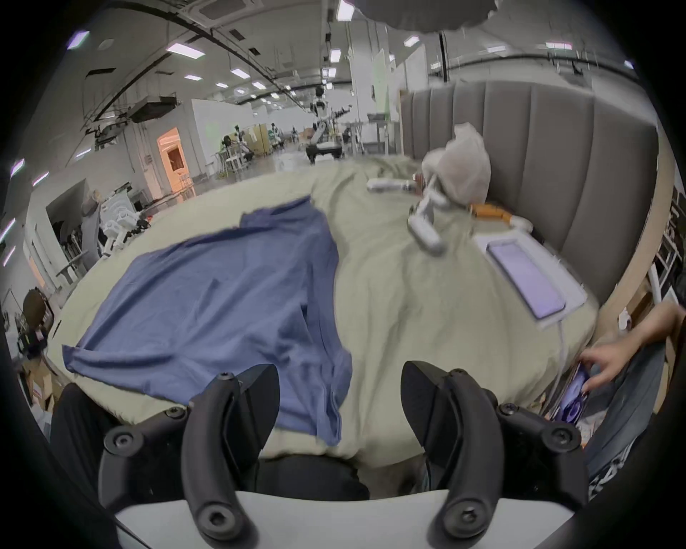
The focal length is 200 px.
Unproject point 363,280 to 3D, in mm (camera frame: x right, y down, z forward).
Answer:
(28, 8, 276)

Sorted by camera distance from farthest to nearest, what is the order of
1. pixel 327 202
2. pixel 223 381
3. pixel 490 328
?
pixel 327 202 → pixel 490 328 → pixel 223 381

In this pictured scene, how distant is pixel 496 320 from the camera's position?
19.9 cm

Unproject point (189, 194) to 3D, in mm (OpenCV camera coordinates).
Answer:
(-3872, -2010, 3884)

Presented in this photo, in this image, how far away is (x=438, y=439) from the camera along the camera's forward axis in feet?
0.20

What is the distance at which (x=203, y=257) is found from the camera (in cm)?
36.8

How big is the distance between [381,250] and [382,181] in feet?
1.03

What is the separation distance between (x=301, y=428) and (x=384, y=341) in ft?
0.39

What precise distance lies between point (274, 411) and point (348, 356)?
0.362 ft

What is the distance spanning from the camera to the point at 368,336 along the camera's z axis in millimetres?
211

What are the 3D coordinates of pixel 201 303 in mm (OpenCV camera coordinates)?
(-212, 43, 255)

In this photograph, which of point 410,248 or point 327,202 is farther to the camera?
point 327,202

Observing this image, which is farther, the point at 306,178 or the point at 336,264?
the point at 306,178

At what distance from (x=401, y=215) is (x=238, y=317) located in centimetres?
36.4

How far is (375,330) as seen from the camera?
0.21m

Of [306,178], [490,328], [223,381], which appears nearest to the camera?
[223,381]

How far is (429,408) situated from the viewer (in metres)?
0.07

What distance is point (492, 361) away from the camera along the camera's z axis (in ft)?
0.54

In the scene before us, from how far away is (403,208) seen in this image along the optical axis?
0.44m

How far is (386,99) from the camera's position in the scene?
102.72 inches

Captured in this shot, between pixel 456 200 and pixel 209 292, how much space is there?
54.6 cm

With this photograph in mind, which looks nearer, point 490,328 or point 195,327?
point 490,328

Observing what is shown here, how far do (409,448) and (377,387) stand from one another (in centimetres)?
6.5
